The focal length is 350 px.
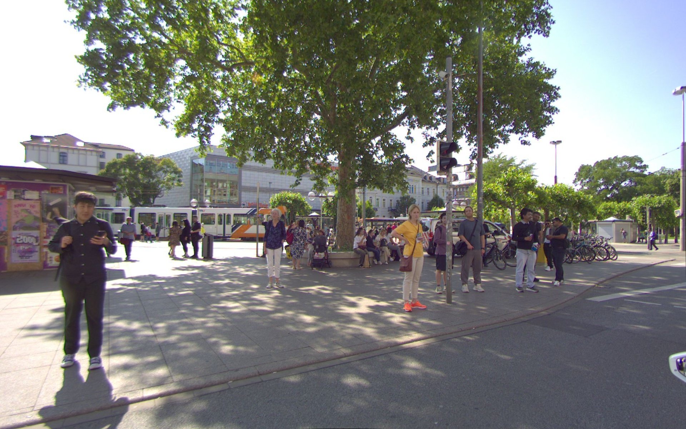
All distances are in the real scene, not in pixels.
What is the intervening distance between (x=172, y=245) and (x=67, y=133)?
265 ft

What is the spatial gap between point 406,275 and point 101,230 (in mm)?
4424

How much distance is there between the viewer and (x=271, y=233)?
812 cm

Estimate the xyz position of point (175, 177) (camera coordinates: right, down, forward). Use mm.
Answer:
(-27951, -6291, 57893)

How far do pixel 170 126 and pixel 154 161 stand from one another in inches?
2026

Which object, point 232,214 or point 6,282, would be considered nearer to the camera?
point 6,282

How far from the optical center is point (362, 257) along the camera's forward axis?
40.5ft

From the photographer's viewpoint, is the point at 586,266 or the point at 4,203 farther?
the point at 586,266

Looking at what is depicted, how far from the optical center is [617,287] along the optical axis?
26.6 ft

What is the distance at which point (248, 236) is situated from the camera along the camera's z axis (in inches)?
1456

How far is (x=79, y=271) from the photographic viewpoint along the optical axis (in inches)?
140

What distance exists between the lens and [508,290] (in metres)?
7.63

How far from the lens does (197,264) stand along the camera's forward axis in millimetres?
11766

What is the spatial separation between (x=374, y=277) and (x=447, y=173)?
3724mm

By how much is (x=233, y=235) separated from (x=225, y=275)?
28552mm

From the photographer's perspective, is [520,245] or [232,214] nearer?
[520,245]

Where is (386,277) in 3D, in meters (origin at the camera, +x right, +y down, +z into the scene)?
(1.07, 1.53, 9.30)

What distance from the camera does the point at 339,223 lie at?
51.8 ft

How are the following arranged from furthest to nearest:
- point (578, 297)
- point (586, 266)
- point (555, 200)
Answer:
point (555, 200) → point (586, 266) → point (578, 297)

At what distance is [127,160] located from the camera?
180 feet

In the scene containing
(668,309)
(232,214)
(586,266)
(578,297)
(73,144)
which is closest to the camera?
(668,309)

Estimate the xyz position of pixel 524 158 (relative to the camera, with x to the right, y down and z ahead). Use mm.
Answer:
(32735, -10375, 64342)

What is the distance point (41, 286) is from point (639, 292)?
509 inches
